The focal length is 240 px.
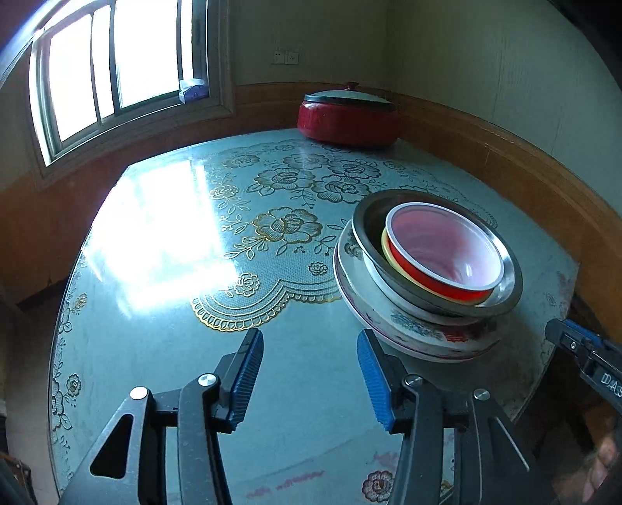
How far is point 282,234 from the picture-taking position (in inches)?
12.05

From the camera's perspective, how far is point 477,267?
0.627 feet

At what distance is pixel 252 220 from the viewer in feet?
1.084

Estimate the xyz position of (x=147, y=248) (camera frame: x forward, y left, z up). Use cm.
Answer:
(28.4, 23.3, 3.2)

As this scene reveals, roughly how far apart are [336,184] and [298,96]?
1.226m

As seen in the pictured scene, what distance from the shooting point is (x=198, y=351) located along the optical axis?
0.187m

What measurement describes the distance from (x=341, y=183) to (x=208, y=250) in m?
0.275

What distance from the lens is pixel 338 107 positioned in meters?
0.537

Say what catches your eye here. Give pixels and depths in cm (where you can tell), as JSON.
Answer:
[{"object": "window", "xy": [116, 66]}, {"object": "table", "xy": [163, 272], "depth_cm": 25.2}, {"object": "lid", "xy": [348, 98], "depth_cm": 52.5}, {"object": "red bowl", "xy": [447, 253], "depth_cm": 22.0}, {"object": "steel bowl", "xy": [392, 272], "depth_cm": 15.9}]

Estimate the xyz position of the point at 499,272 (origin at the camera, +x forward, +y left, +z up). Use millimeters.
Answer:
(153, -158, -1)

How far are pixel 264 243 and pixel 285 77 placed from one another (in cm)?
139.0

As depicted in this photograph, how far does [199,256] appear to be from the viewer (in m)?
0.274

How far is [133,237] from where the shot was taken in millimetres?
302

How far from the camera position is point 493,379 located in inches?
6.48

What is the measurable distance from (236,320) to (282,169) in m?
0.367

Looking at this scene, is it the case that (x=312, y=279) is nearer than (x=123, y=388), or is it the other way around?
(x=123, y=388)

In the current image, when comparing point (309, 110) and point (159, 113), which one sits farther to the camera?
point (159, 113)

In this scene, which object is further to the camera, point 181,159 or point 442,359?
point 181,159
